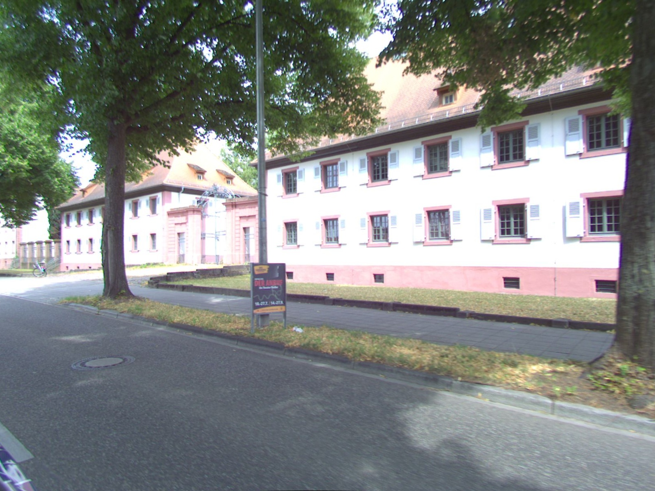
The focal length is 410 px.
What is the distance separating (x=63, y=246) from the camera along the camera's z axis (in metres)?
46.6

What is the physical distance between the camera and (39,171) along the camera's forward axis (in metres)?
27.6

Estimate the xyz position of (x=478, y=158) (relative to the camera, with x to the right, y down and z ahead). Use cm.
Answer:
(637, -358, 1745)

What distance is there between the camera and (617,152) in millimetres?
14557

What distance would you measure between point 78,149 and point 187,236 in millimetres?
19606

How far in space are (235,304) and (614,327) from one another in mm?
8030

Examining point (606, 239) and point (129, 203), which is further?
point (129, 203)

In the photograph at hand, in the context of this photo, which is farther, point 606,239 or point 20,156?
point 20,156

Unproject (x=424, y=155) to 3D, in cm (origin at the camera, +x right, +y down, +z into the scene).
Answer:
(445, -404, 1893)

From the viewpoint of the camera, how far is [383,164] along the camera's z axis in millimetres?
24433

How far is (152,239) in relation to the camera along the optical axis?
34571mm

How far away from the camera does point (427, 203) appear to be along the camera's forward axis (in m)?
18.8

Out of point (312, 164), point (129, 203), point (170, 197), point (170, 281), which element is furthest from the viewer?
point (129, 203)

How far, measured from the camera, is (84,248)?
141ft

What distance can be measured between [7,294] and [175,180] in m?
21.2

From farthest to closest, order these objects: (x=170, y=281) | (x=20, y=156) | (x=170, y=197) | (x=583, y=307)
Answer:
(x=170, y=197) → (x=20, y=156) → (x=170, y=281) → (x=583, y=307)

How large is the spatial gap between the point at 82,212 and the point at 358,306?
43.5 m

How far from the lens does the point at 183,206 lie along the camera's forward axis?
3195cm

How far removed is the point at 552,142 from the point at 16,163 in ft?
95.5

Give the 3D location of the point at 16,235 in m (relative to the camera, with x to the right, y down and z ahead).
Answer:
(-45.50, -1.37, 58.26)

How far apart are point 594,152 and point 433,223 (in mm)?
6721

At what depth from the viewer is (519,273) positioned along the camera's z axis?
1636cm

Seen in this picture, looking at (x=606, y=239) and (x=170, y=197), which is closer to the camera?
(x=606, y=239)
